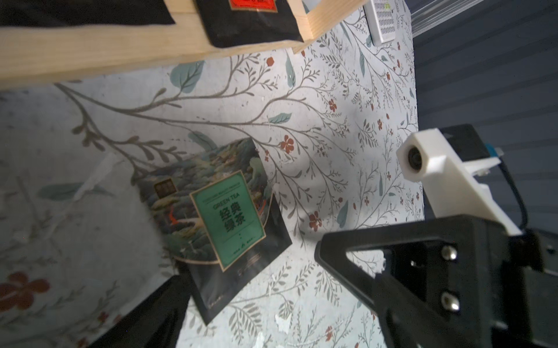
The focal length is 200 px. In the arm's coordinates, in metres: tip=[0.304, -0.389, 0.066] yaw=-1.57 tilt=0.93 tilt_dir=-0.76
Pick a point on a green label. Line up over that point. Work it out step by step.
Green label: pixel (223, 203)
Spot straight below the gripper: (230, 262)
Offset right in the image ≈ -0.008 m
Offset up in the image ≈ 0.036 m
Image right, in the arm's axes = (cos(yaw), sin(yaw)) = (cos(-1.57), sin(-1.57)) = (0.001, -1.000)
Image up, in the arm's axes = (-sin(yaw), cos(yaw)) = (1.000, 0.001)
Move = offset right × image right + offset up × image up = -0.008 × (0.001, -1.000) + 0.036 × (1.000, 0.001) = (0.036, 0.008) m
Goal = tip + move = (0.304, -0.389) + (0.036, 0.008) = (0.340, -0.381) m
Distance to move = √(0.036² + 0.008²) = 0.037 m
Lined up before the move (within 0.02 m)? 0.037 ≥ 0.02, so no
